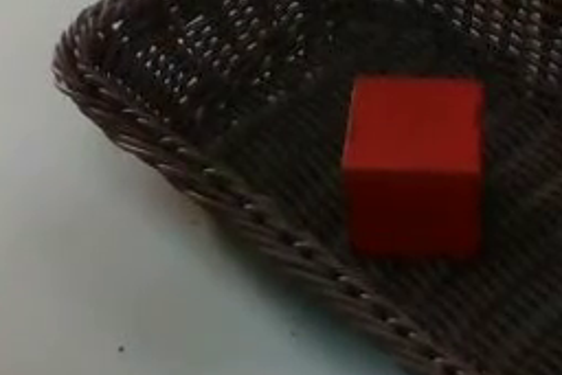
Rotating the image by a half turn, which half holds the small red block at (416, 126), right or left? left
If this photo were rotated 180 degrees, which side would the small red block at (416, 126) be on, left or right? left
